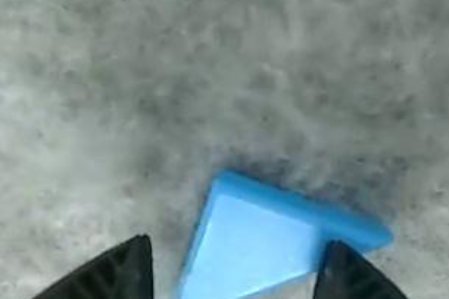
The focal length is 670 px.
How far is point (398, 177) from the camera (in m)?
0.117
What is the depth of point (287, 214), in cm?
11.6
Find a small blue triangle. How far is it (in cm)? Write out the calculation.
Pixel: (255, 237)
Opposite edges: (243, 177), (284, 283)
Span in the image = √((284 - 243)² + (283 - 177)²) = 114 px
True span ≈ 2.0 cm
Distance from the camera = focal length × true span / span in the image = 670 × 2.0 / 114 = 11.8 cm
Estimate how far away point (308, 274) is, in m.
0.128
